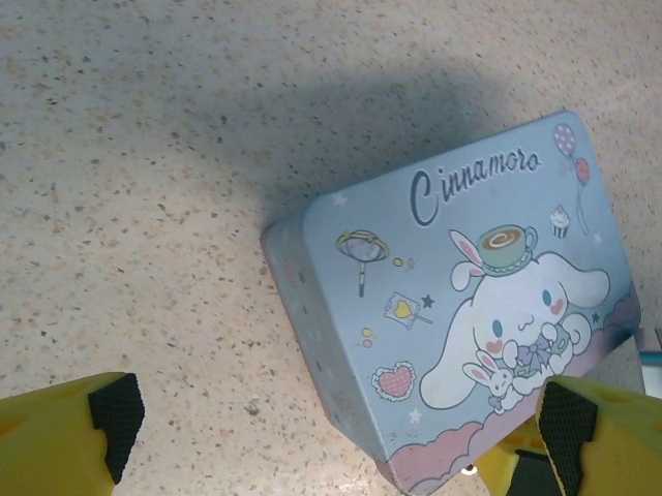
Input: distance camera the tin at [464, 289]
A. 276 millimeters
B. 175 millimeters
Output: B.
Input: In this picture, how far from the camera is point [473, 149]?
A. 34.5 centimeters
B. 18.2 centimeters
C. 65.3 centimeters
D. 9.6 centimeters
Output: B.
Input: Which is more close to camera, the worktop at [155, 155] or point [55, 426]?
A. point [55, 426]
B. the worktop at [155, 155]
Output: A.
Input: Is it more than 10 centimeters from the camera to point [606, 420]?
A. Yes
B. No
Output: B.
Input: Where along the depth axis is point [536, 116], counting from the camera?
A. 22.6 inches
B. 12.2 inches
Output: B.
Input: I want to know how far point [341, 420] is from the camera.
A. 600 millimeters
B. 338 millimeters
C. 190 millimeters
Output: C.
